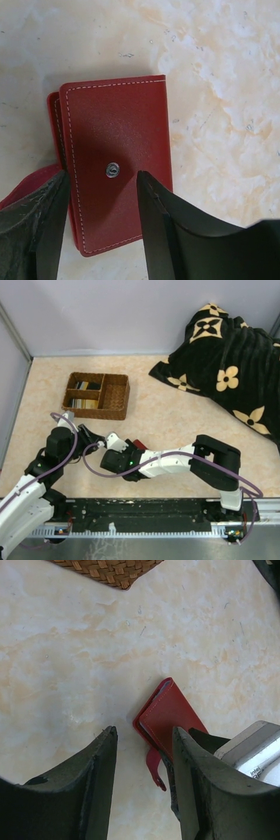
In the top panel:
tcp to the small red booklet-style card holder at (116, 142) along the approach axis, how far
Around 1.5 cm forward.
